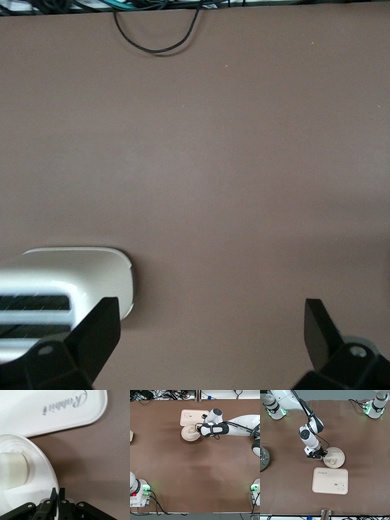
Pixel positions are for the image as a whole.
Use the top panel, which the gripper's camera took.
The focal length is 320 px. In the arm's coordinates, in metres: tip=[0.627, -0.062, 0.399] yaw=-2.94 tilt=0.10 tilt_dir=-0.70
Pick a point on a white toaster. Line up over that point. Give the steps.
White toaster: at (51, 297)
Going straight down, the gripper lands at: (240, 229)
Offset right in the picture ≈ -0.282 m
Offset up in the picture ≈ -0.083 m
Picture right, in the arm's axes = (cos(yaw), sin(yaw)) = (cos(-2.94), sin(-2.94)) = (-0.980, -0.200)
Picture up, in the arm's axes = (-sin(yaw), cos(yaw)) = (0.200, -0.980)
Move = offset right × picture right + offset up × picture up = -0.282 × (-0.980, -0.200) + (-0.083) × (0.200, -0.980) = (0.260, 0.138) m
New position = tip + move = (0.627, -0.062) + (0.260, 0.138) = (0.887, 0.076) m
Distance to move = √(0.260² + 0.138²) = 0.294 m
Already lined up (within 0.02 m)? 0.294 ≥ 0.02, so no
